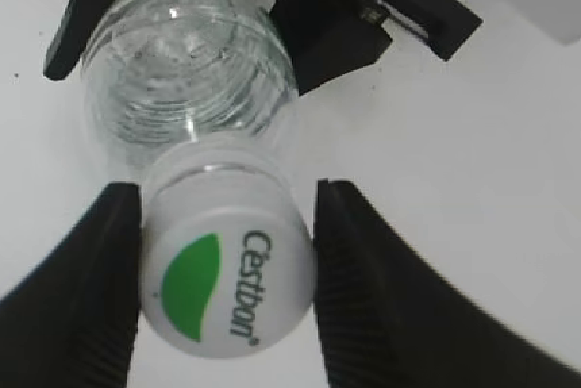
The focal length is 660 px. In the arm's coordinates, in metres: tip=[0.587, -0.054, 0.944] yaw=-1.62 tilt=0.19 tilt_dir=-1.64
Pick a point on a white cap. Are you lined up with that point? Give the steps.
White cap: at (224, 280)
Spot straight below the gripper: (230, 236)
Gap right in the image ≈ -0.002 m
Gap up in the image ≈ -0.003 m
Image right, in the arm's axes = (cos(yaw), sin(yaw)) = (cos(-1.62), sin(-1.62)) = (-0.049, -0.999)
Image up, in the arm's axes = (-sin(yaw), cos(yaw)) = (0.999, -0.049)
Move = gap right * image right + gap up * image up = -0.002 * (-0.049, -0.999) + (-0.003) * (0.999, -0.049) = (-0.003, 0.002) m
Target = tip + move = (0.587, -0.054) + (-0.003, 0.002) = (0.584, -0.052) m
Distance to move = sqrt((-0.003)^2 + 0.002^2) = 0.004 m
Lined up (within 0.02 m)? 0.004 < 0.02, so yes
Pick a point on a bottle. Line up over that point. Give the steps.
Bottle: at (187, 68)
Spot straight below the gripper: (230, 236)
Gap right in the image ≈ 0.003 m
Gap up in the image ≈ 0.007 m
Image right, in the arm's axes = (cos(yaw), sin(yaw)) = (cos(-1.62), sin(-1.62)) = (-0.049, -0.999)
Image up, in the arm's axes = (-sin(yaw), cos(yaw)) = (0.999, -0.049)
Move = gap right * image right + gap up * image up = 0.003 * (-0.049, -0.999) + 0.007 * (0.999, -0.049) = (0.007, -0.003) m
Target = tip + move = (0.587, -0.054) + (0.007, -0.003) = (0.594, -0.057) m
Distance to move = sqrt(0.007^2 + (-0.003)^2) = 0.008 m
Already lined up (within 0.02 m)? 0.008 < 0.02, so yes
